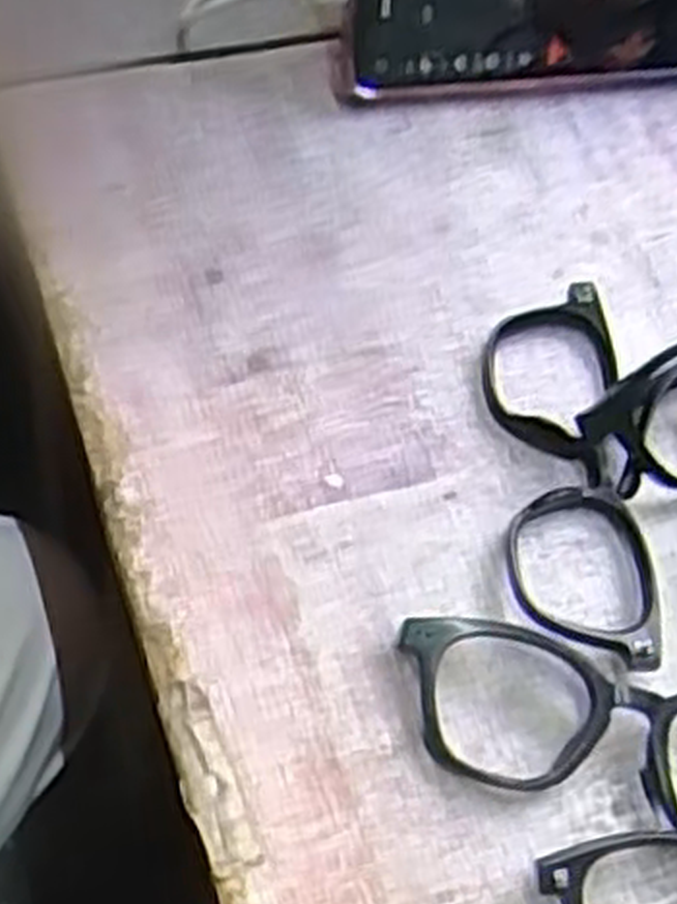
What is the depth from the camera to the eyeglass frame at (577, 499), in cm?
38.8
